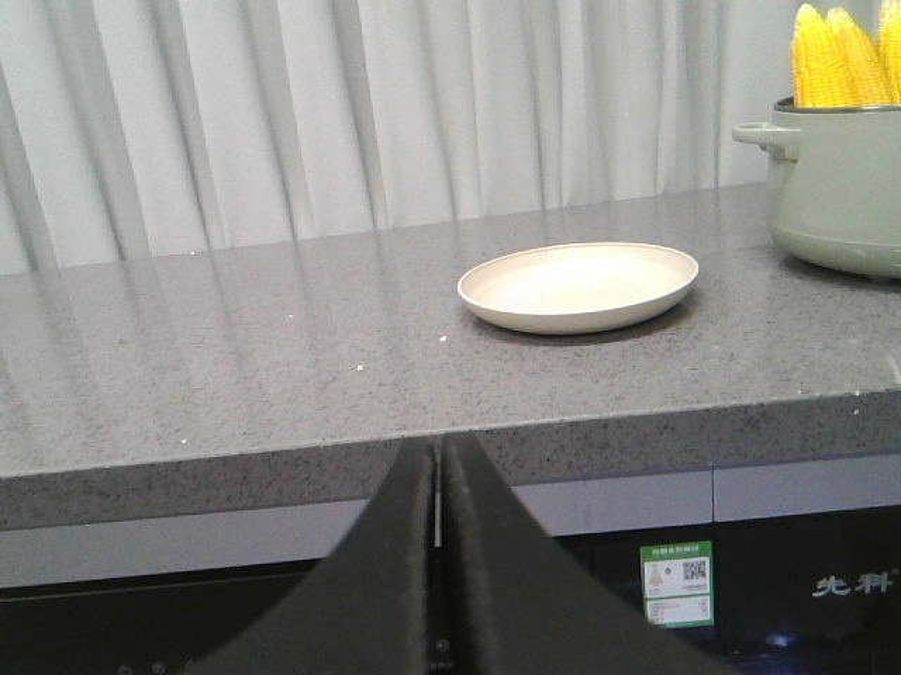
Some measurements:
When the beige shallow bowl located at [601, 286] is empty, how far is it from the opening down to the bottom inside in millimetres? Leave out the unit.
22
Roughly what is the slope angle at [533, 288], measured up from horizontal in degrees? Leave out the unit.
8
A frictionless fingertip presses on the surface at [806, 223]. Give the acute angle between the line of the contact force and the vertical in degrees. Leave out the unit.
90
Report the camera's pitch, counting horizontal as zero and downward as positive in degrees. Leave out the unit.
21
